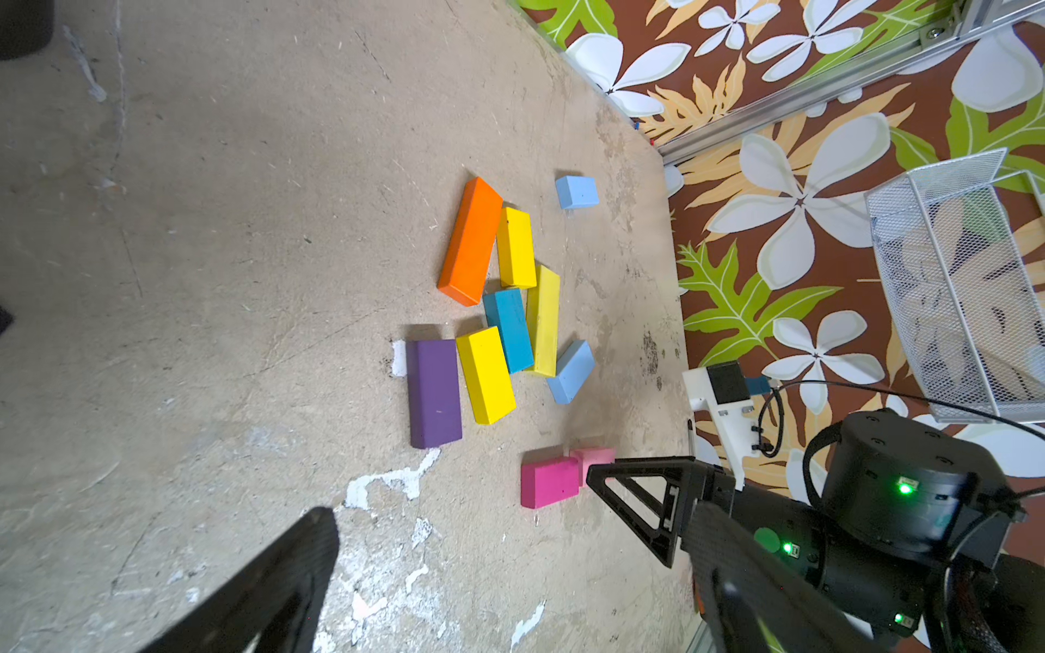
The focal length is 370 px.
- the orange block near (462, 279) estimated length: 9 cm.
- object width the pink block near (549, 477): 3 cm.
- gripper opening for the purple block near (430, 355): 3 cm.
